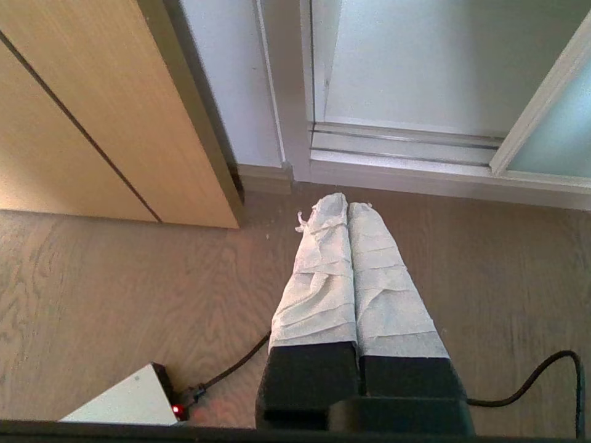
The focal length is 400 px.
Q: Estimate the camera's range to the grey-brown wood-grain floor at x=65, y=295. [cm] A rough figure will do. Format: JSON
A: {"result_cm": 72}
Q: Estimate the camera's range to the spot at x=422, y=92. [cm] A rough figure will do. Format: JSON
A: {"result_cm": 68}
Q: how far away is the spot at x=462, y=328 from the camera in this shot
[cm] A rough figure will do. Format: JSON
A: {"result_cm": 65}
Q: From this vantage point, how far off is the spot at x=11, y=189, in cm? A rough figure will do. Format: JSON
A: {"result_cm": 72}
Q: camera to the spot at x=24, y=269 distance pls
[cm] A rough figure will do. Format: JSON
A: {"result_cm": 75}
